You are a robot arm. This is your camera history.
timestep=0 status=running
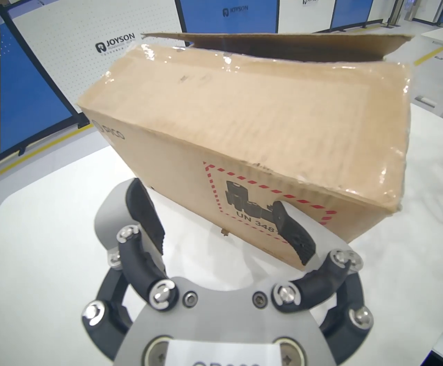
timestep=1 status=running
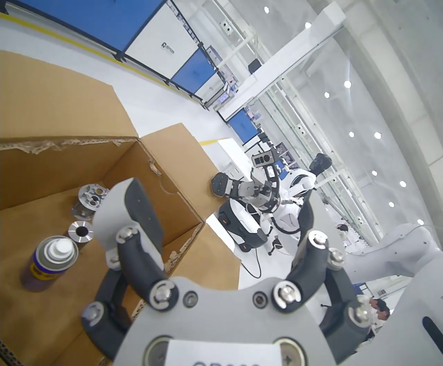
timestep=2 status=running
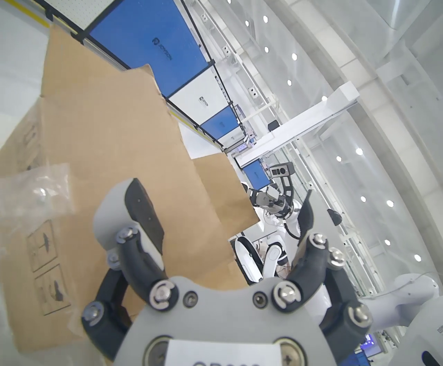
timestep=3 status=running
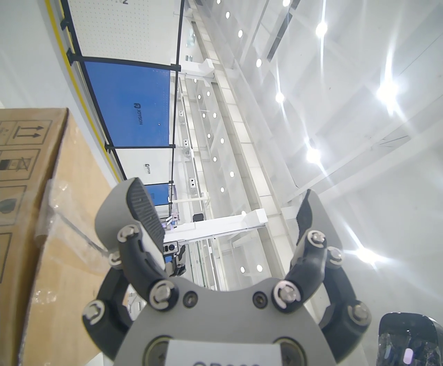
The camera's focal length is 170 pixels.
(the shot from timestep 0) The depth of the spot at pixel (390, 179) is 8.0 centimetres.
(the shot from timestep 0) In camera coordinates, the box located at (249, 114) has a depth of 11.7 centimetres.
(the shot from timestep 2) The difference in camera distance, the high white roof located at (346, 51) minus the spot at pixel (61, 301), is 394.4 centimetres.
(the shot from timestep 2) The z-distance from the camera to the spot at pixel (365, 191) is 548.4 centimetres.
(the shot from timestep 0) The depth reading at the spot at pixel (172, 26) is 177.3 centimetres.
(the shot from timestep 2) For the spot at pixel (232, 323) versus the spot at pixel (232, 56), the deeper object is the spot at pixel (232, 56).
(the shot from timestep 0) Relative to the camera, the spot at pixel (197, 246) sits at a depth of 23.8 centimetres.
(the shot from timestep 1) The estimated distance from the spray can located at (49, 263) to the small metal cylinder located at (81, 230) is 9.8 centimetres.
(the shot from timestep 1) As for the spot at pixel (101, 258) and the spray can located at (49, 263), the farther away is the spot at pixel (101, 258).
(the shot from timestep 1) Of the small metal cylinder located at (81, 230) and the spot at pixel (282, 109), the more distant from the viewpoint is the spot at pixel (282, 109).
